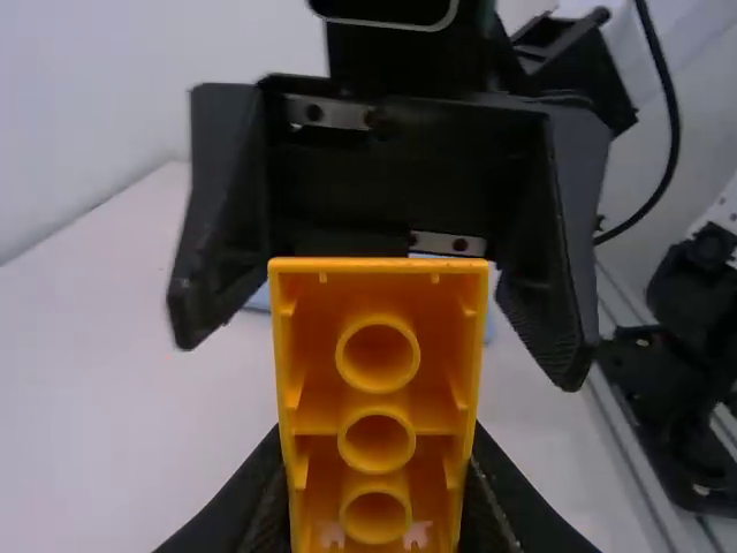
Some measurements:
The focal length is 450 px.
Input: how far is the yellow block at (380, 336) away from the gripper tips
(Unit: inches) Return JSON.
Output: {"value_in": 1.1}
